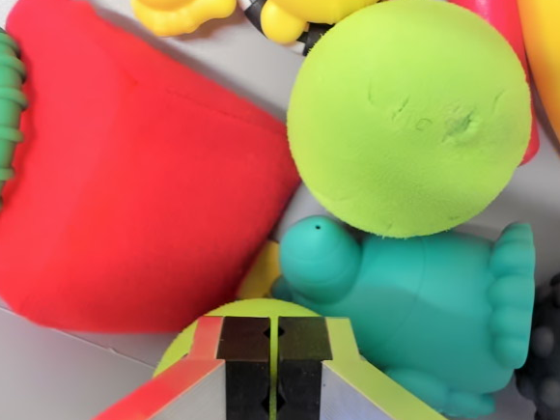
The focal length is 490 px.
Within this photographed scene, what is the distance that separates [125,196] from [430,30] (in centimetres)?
7.4

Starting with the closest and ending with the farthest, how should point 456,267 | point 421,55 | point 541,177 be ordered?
point 421,55 < point 456,267 < point 541,177

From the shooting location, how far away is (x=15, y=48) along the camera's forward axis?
126 millimetres

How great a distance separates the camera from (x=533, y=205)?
16.5cm

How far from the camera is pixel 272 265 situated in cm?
15.6

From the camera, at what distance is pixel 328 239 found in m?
0.134

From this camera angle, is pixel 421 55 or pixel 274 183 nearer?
pixel 421 55

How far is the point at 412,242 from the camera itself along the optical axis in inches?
5.32

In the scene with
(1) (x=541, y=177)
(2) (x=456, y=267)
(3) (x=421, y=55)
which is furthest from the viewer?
(1) (x=541, y=177)

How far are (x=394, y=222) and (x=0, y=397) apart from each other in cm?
11.0

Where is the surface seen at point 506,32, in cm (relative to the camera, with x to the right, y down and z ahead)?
(5.9, -4.6, 13.7)

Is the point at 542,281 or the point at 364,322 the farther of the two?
the point at 542,281

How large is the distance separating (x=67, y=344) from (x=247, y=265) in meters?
0.056

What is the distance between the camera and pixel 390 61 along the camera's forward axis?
10.8 cm

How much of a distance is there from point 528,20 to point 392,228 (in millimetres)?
66

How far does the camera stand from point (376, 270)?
0.438ft

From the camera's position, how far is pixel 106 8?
148 mm

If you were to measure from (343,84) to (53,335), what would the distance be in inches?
4.26

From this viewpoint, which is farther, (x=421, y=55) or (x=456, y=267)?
(x=456, y=267)

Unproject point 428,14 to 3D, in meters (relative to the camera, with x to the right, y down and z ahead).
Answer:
(0.032, -0.042, 0.112)

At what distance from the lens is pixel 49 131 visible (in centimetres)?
11.8

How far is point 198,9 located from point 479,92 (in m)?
0.074

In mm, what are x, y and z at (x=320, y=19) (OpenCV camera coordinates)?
(10, -48, 132)
